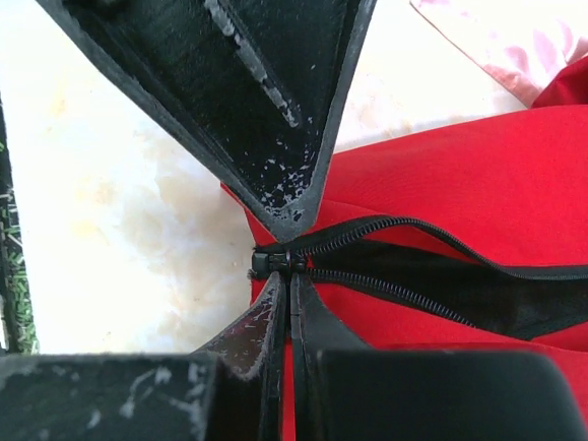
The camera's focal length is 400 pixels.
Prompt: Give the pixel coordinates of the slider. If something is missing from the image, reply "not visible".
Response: (280, 260)

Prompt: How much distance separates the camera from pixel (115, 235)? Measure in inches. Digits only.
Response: 8.7

